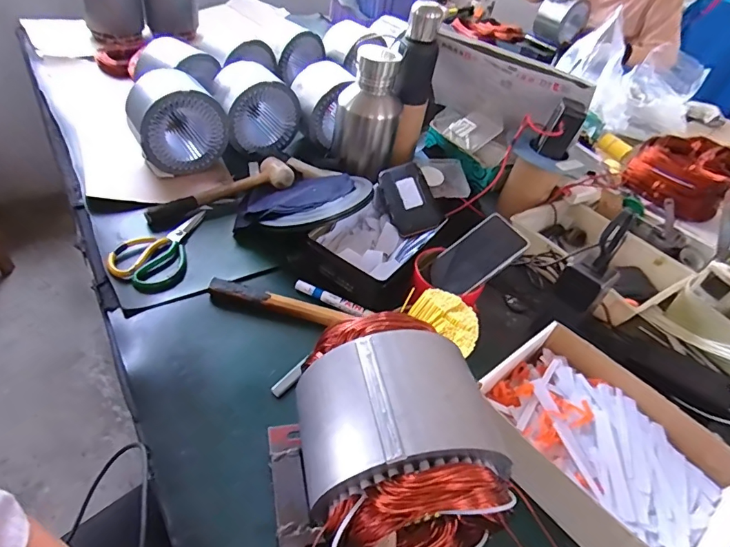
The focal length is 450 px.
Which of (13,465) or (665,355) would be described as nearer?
(665,355)

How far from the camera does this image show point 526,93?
858 millimetres

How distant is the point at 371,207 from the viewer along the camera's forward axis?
767mm

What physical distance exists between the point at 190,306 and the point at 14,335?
3.871 ft

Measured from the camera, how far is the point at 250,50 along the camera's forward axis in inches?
38.50

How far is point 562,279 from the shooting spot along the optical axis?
0.633 metres

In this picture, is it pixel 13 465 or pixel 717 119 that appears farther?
pixel 717 119

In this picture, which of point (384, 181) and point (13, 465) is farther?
point (13, 465)

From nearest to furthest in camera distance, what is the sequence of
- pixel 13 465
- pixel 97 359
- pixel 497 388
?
pixel 497 388 < pixel 13 465 < pixel 97 359

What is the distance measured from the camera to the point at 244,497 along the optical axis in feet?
1.432

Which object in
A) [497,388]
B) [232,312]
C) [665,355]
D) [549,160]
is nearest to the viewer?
[497,388]

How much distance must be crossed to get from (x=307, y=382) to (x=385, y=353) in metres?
0.076

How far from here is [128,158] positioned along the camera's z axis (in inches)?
49.91

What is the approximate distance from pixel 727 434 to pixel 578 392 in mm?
265

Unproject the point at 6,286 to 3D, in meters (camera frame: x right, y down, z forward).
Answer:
(-1.242, 0.044, 1.472)

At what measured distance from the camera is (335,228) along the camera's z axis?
0.718 metres

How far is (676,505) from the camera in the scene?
48.3cm

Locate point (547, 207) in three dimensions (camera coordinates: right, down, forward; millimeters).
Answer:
(326, -119, 847)

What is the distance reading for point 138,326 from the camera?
1.851 feet

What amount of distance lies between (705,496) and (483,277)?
1.083 feet

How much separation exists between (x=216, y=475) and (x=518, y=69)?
79.7cm

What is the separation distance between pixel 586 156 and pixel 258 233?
66.1 cm

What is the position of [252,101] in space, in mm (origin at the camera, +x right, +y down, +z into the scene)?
(-210, -319, 826)
